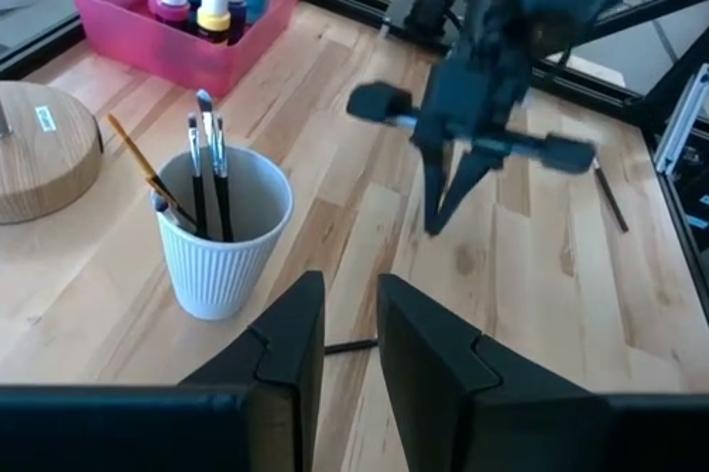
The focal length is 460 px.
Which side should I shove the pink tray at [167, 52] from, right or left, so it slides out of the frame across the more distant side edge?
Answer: Left
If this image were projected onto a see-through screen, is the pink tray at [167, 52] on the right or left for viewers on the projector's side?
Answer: Left
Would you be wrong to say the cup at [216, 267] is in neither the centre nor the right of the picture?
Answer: No
